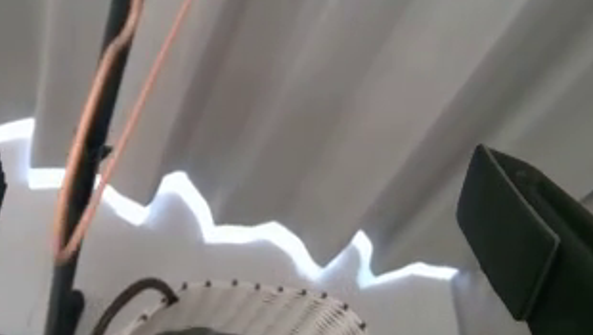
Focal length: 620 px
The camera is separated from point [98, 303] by 116cm.
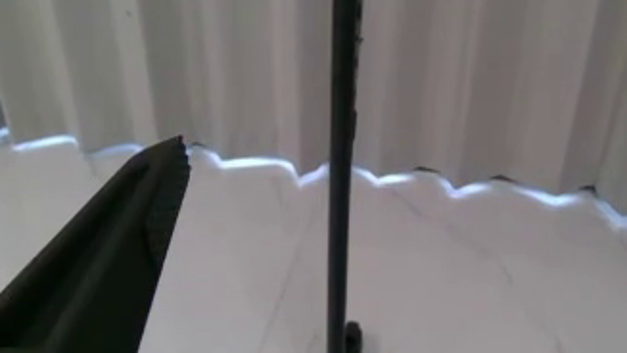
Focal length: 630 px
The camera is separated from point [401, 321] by 113cm.
